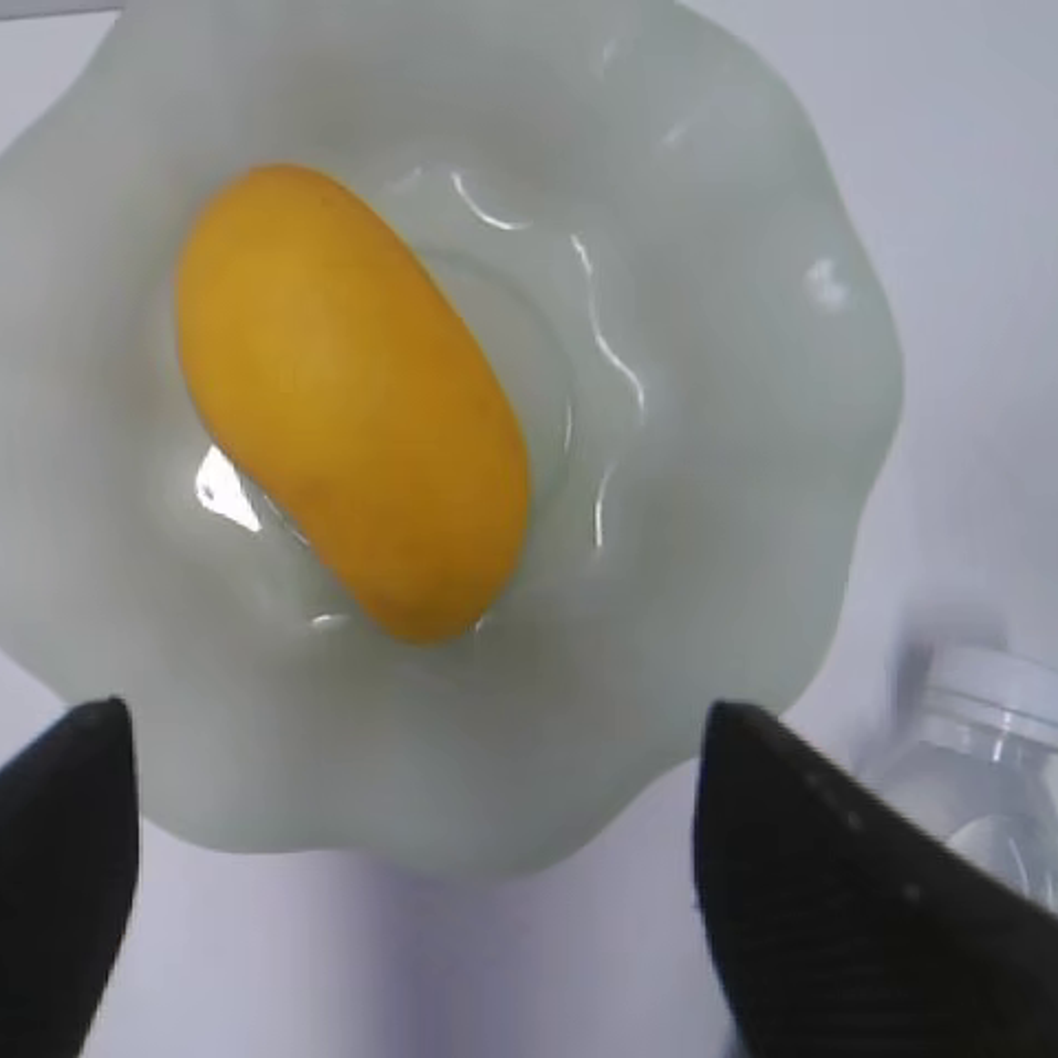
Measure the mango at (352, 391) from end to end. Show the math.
Actual span ≈ 11.0 cm
Edge pixels: (199, 216), (513, 574)
Span in pixels = √((513 − 199)² + (574 − 216)²) = 476 px
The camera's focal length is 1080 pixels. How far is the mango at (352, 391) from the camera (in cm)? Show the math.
Distance = focal length × actual span ÷ span in pixels = 1080 × 11.0 ÷ 476 = 25.0 cm
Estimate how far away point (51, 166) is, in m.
0.230
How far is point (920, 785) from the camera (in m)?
0.281
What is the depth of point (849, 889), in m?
0.084
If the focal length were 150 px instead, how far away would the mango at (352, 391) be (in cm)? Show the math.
Distance = focal length × actual span ÷ span in pixels = 150 × 11.0 ÷ 476 = 3.5 cm
